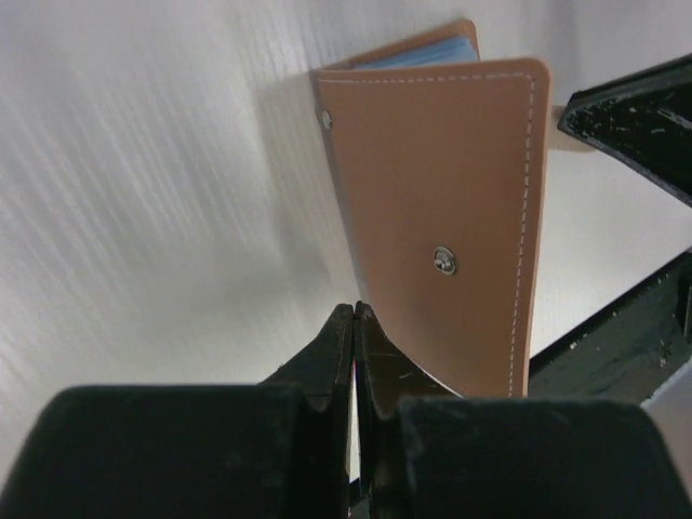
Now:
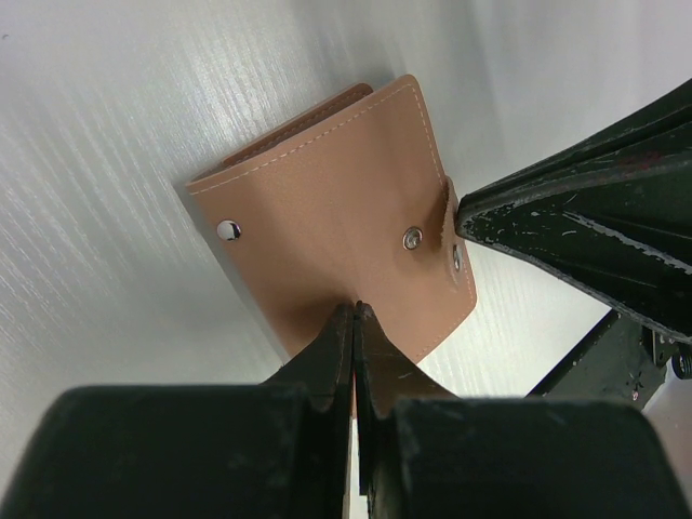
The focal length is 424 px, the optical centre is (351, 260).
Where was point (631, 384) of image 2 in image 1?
[661, 350]
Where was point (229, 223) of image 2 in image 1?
moved
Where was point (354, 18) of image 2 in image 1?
out of view
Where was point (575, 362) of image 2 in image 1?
[615, 313]
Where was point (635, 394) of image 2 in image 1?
[663, 360]
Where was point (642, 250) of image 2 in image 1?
out of view
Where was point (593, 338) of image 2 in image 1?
[633, 296]
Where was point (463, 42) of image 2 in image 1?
out of view
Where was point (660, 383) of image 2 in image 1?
[686, 360]
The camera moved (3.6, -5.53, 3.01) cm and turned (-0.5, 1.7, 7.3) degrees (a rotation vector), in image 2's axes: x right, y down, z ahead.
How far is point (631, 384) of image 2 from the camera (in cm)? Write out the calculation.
In image 1: (661, 350)
Lens distortion: small
With the camera's turn undone = (661, 350) rotated by (0.5, -1.7, -7.3) degrees = (650, 306)
Parallax in y = 306 − 384 = -78 px
Pixels from centre = 306 − 260 = 46 px
Depth = (focal length × move down − pixels from centre × move ahead) ÷ parallax = (424 × (-5.53) − 46 × 3.01) ÷ (-78) = (-2344.72 − 138.46) ÷ (-78) = -2483.18 ÷ (-78) = 31.8 cm
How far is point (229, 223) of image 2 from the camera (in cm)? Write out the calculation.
In image 1: it moved, so can't triangulate
Depth by eye ≈ 12.1 cm
